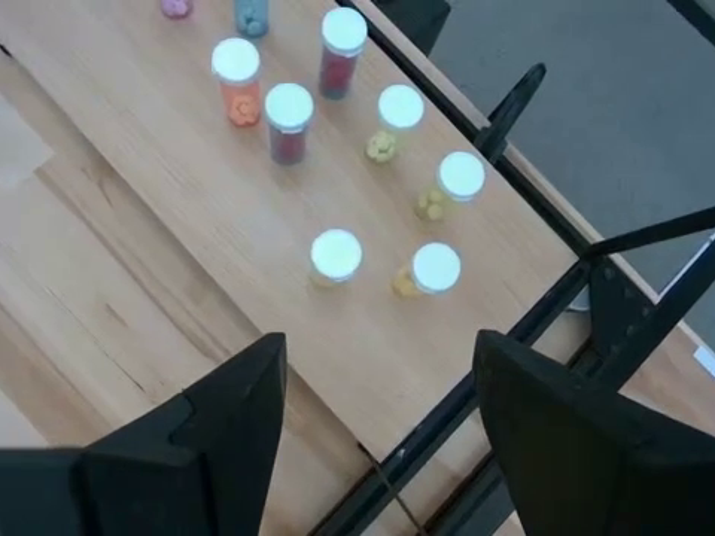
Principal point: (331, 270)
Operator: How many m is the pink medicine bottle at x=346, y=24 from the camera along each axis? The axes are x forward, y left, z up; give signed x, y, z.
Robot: [0.276, -0.005, 0.141]
